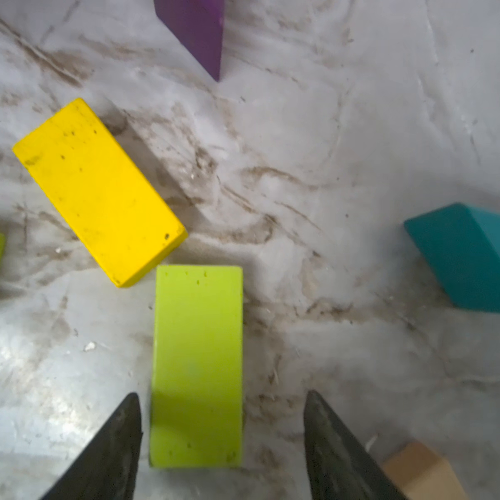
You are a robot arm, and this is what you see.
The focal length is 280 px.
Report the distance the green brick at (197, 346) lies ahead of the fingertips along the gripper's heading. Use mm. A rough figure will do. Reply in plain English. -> About 6 millimetres.
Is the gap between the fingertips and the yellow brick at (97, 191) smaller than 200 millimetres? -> yes
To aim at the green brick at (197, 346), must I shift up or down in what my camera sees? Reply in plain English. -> Up, as the camera sees it.
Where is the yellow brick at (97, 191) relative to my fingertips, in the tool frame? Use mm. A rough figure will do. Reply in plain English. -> It's 44 millimetres left, 61 millimetres up and 31 millimetres forward in the gripper's frame.
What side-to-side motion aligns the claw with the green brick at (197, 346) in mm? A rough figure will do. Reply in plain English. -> Should be 9 millimetres left.
